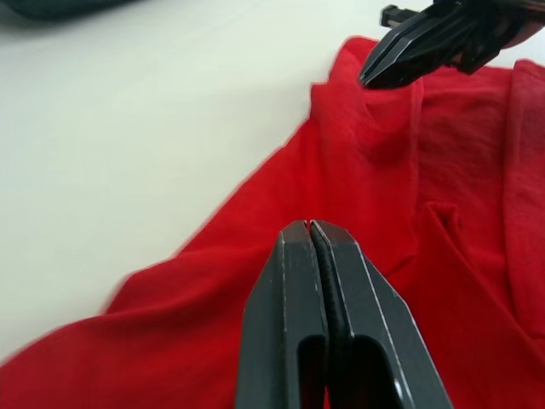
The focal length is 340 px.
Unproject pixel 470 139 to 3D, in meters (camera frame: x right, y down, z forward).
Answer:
(0.127, -0.041, 0.213)

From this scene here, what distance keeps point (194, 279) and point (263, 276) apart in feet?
0.214

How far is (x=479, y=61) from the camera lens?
0.179 meters

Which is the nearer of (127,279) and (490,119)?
(127,279)

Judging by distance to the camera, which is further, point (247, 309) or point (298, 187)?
point (298, 187)

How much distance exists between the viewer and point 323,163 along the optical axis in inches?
7.45

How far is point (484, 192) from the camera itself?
0.182 m

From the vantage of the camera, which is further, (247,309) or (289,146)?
(289,146)

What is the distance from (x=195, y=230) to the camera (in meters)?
0.157

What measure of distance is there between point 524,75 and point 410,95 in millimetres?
117

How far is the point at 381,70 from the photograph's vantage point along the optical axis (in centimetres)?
18.4

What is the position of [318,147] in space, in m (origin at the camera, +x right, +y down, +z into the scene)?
(0.027, -0.033, 0.198)

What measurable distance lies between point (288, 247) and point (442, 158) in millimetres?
164

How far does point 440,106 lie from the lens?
0.231m

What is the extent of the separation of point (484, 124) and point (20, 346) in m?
0.274

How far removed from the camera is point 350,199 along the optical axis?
167mm

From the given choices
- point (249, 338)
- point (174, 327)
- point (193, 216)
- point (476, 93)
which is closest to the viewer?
point (249, 338)

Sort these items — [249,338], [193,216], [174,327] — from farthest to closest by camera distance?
[193,216] > [174,327] > [249,338]

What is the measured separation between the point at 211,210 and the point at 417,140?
0.440 feet

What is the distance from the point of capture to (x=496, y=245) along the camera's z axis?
0.161 meters

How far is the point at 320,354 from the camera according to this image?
0.057 m

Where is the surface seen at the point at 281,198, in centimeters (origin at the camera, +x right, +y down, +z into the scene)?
(0.4, -0.3, 17.5)

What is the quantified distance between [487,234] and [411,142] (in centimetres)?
6.9
